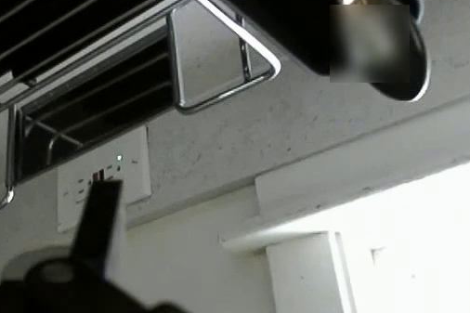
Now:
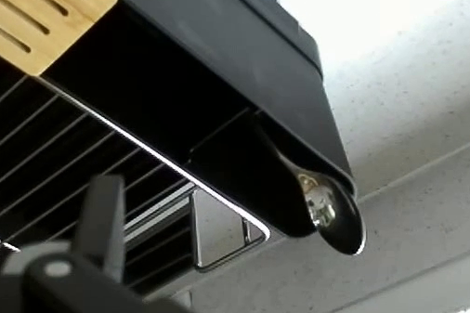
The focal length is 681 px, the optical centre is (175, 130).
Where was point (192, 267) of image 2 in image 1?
[173, 105]
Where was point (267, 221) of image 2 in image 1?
[288, 52]
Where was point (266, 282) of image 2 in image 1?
[236, 119]
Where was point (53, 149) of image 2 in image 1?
out of view
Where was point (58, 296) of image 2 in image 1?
on the gripper
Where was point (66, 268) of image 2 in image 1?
on the gripper
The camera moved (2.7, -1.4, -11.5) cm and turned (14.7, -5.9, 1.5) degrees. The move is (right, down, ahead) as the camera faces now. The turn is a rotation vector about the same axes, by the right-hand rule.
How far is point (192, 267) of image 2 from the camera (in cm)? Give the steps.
Match in image 1: (173, 105)
Lens distortion: small
Without the rotation = (173, 105) rotated by (-14.7, 5.9, -1.5) degrees = (246, 282)
Parallax in x = 246 - 192 = 54 px
Pixels from centre = 246 - 175 = 71 px
Depth = (focal length × move right - pixels from centre × move ahead) / parallax = (681 × 2.7 - 71 × (-11.5)) / 54 = (1838.7 - (-816.5)) / 54 = 2655.2 / 54 = 49.2 cm
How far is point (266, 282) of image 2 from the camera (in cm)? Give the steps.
Match in image 1: (236, 119)
Lens distortion: small
Without the rotation = (236, 119) rotated by (-14.7, 5.9, -1.5) degrees = (313, 296)
Parallax in x = 313 - 266 = 47 px
Pixels from centre = 313 - 175 = 138 px
Depth = (focal length × move right - pixels from centre × move ahead) / parallax = (681 × 2.7 - 138 × (-11.5)) / 47 = (1838.7 - (-1587)) / 47 = 3425.7 / 47 = 72.9 cm
